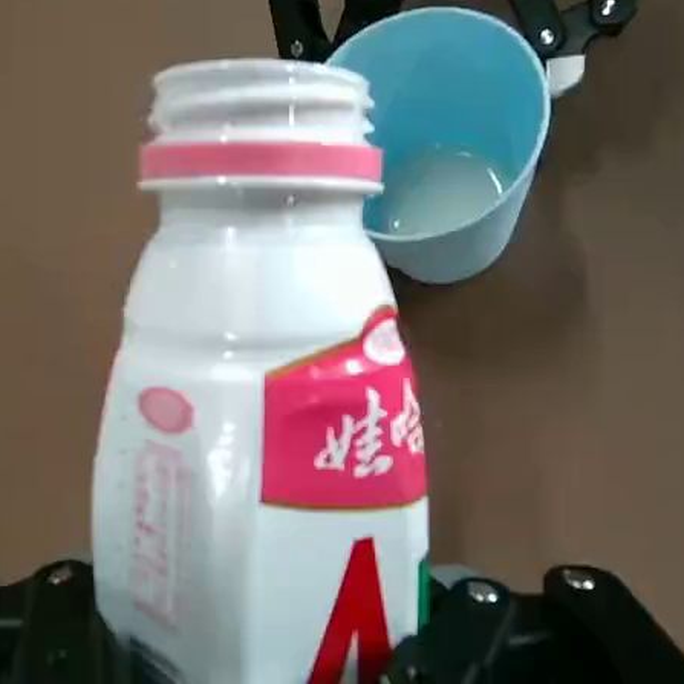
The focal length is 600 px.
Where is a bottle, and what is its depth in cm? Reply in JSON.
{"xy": [260, 504], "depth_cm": 8.4}
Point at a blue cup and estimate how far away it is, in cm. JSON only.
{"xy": [461, 114], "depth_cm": 22.1}
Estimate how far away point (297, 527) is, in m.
0.09
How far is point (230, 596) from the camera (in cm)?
8.6
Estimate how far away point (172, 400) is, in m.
0.09
